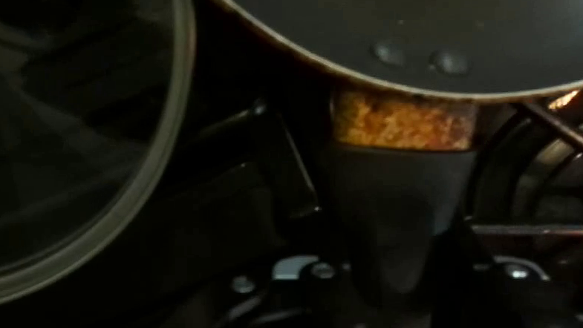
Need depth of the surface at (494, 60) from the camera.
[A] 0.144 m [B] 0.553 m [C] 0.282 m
A
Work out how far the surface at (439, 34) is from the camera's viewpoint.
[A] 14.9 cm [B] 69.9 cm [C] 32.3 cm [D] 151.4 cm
A
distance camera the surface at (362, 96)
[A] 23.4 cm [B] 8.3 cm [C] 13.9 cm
C
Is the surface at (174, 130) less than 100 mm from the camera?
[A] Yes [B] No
B
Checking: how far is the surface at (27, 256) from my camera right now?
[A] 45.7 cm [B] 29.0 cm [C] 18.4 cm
C
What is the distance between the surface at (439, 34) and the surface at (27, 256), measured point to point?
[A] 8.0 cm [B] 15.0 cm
B
